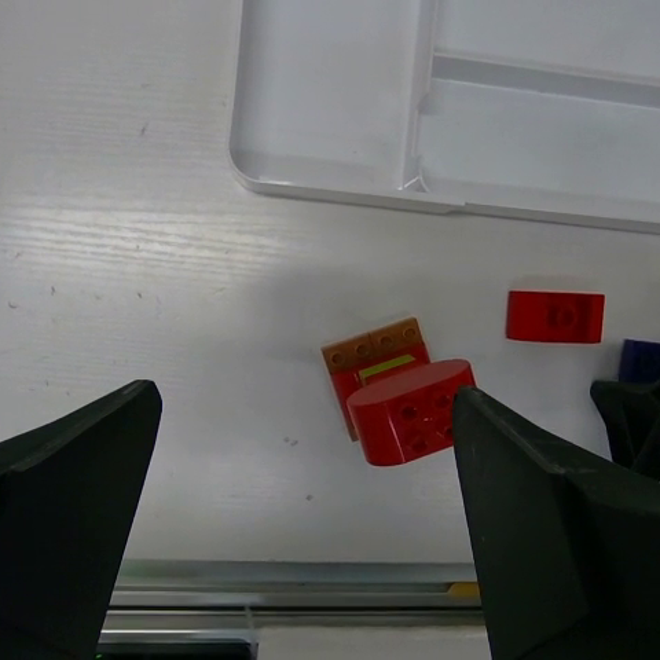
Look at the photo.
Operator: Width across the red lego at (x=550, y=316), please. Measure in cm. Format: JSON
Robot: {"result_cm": 3.1}
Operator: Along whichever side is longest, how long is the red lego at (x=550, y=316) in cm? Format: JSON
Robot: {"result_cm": 6.0}
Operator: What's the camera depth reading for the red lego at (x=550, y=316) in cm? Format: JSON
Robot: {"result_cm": 33.8}
